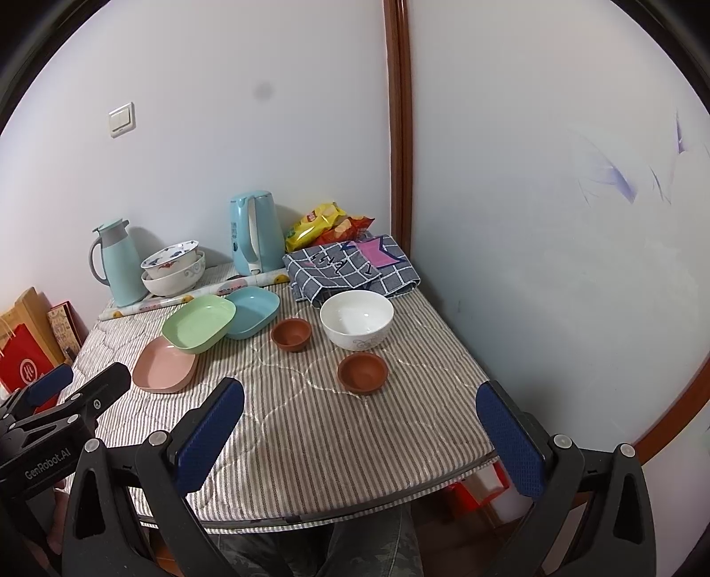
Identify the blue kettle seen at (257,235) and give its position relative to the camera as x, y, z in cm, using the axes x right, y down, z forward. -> (-24.7, -16.1, 60.3)
